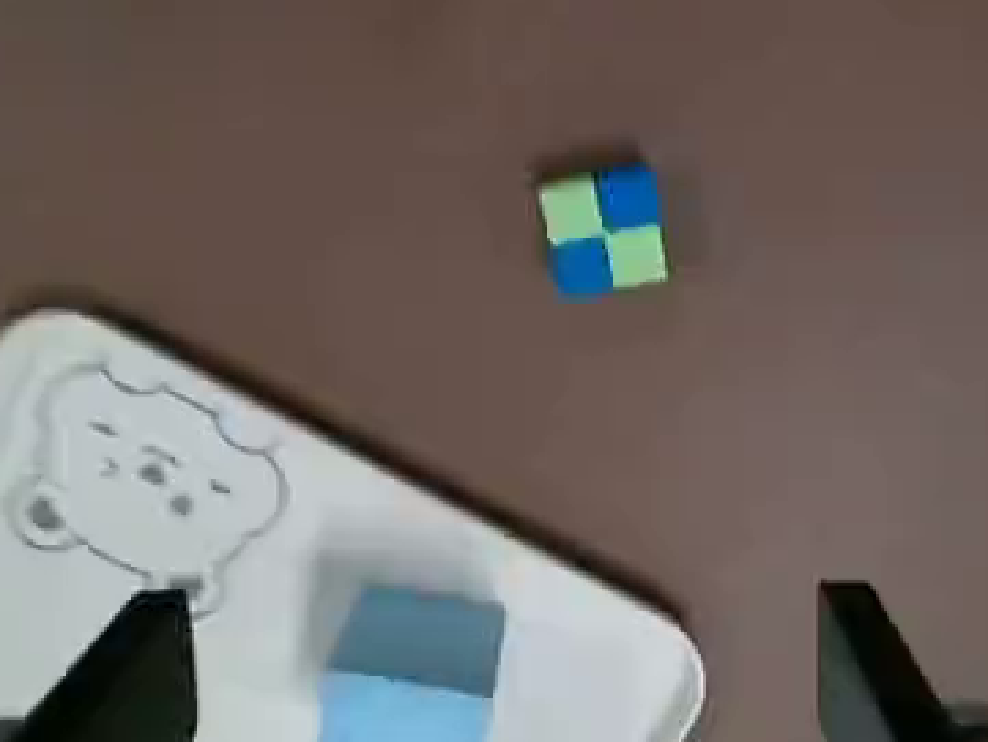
Looking through the camera, the blue block at 409,688 is about 37.5 centimetres away.
Relative to where the gripper currently aims, the blue block at 409,688 lies 5.0 centimetres to the left and 13.6 centimetres down.
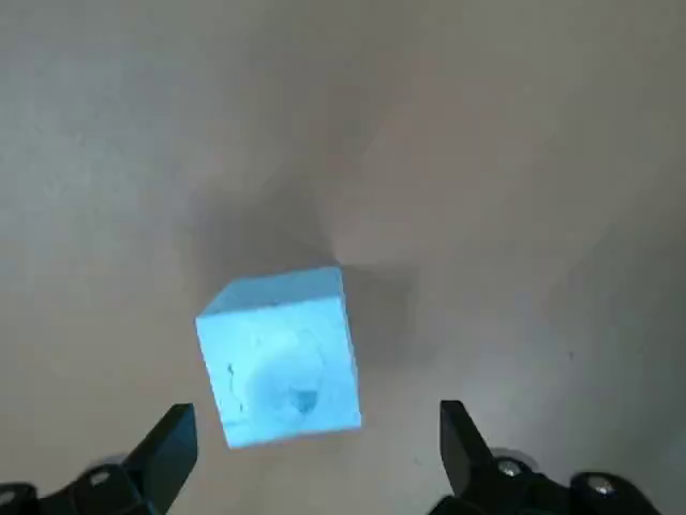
Looking through the camera, the blue block is about 16.7 centimetres away.
Relative to where the gripper currently aims, the blue block lies 2.0 centimetres to the left and 2.4 centimetres up.
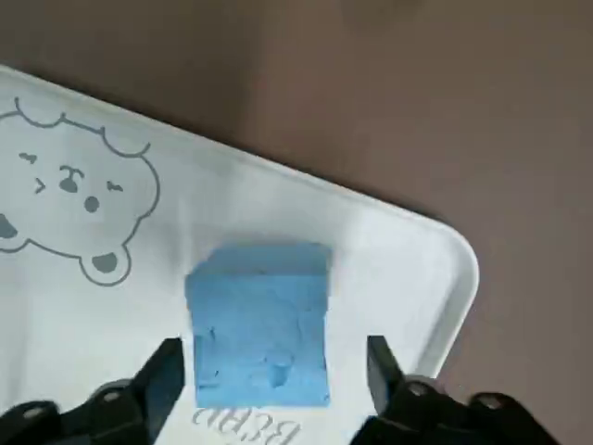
Looking through the camera, the blue foam block is about 14.6 centimetres away.
Relative to where the gripper currently aims, the blue foam block lies 0.8 centimetres to the left and 2.6 centimetres up.
